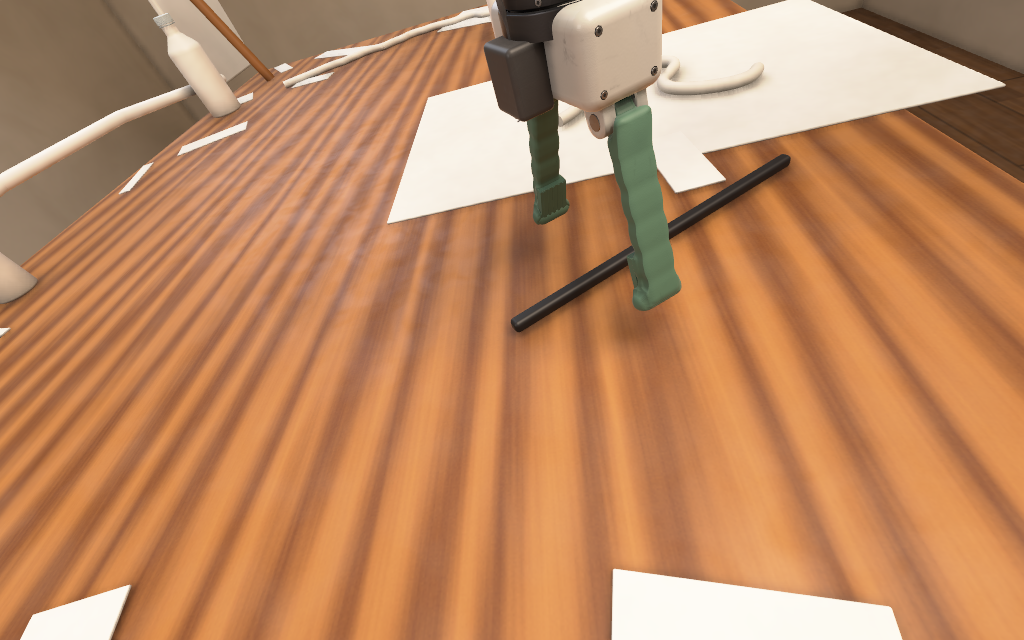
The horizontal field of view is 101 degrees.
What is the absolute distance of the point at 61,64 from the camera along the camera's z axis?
2.162 metres

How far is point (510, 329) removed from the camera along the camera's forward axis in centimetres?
35.9

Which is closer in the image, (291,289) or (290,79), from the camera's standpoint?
(291,289)

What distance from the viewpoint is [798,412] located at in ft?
0.842

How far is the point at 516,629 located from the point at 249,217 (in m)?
0.660

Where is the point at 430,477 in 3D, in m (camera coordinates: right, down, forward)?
(-0.055, 0.106, 0.285)

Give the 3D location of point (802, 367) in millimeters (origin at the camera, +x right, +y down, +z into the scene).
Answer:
(188, 31, 275)

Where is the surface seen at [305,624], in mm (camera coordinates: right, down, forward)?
(-118, 173, 242)

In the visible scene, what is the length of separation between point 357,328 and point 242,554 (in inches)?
7.72

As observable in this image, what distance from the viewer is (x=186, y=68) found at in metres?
1.025

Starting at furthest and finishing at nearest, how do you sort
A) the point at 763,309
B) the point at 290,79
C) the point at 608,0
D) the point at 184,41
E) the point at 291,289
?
the point at 290,79
the point at 184,41
the point at 291,289
the point at 763,309
the point at 608,0

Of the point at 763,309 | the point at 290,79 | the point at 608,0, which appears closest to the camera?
the point at 608,0

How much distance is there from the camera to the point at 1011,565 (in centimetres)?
19.0

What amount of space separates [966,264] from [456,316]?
1.246 ft

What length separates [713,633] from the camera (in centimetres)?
19.5

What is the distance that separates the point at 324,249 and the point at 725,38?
67.8cm

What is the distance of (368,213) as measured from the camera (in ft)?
1.835

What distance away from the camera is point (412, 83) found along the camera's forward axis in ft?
2.984

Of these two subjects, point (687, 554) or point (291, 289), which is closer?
point (687, 554)

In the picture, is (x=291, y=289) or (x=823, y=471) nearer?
(x=823, y=471)

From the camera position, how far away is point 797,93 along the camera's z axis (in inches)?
19.68

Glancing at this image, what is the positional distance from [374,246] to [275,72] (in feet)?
4.082

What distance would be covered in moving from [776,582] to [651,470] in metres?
0.076
